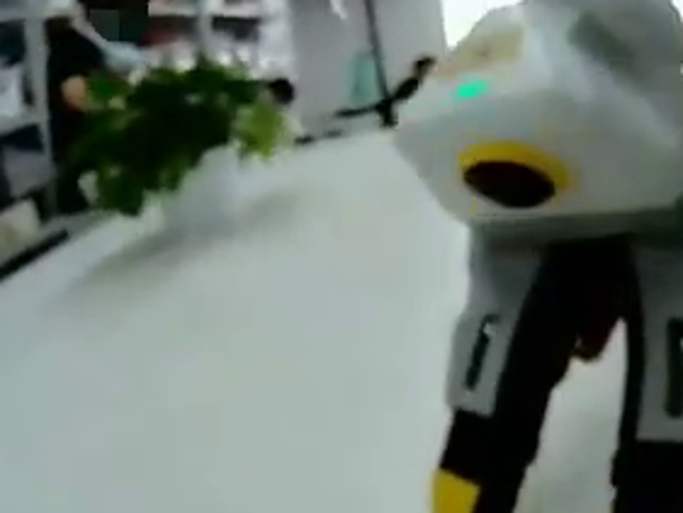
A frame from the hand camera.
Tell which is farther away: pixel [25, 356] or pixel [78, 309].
pixel [78, 309]
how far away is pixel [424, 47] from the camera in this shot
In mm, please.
4797 mm
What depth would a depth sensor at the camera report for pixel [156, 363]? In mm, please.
396 mm
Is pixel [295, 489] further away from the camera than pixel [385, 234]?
no
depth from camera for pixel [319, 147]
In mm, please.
1710 mm
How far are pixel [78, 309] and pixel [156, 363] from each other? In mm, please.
281 mm
